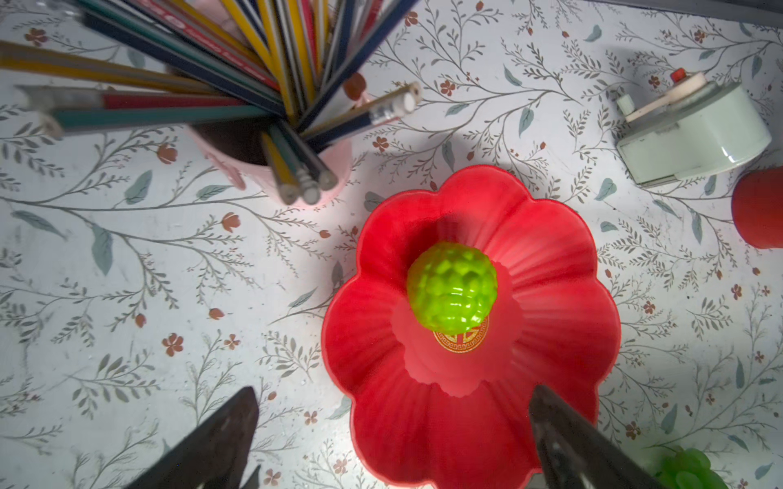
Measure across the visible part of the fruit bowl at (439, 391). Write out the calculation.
True size ≈ 23.9 cm
Edges: (336, 384), (604, 288)
Size in pixels = sqrt((604 - 336)^2 + (384 - 288)^2) = 285 px
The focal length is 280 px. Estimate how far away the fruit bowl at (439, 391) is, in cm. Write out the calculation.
Depth = focal length * true size / size in pixels = 280 * 23.9 / 285 = 23.5 cm
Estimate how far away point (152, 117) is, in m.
0.113
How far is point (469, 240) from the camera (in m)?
0.271
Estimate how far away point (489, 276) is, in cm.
20.4
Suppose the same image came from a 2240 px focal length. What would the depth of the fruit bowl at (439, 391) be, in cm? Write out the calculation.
Depth = focal length * true size / size in pixels = 2240 * 23.9 / 285 = 187.8 cm
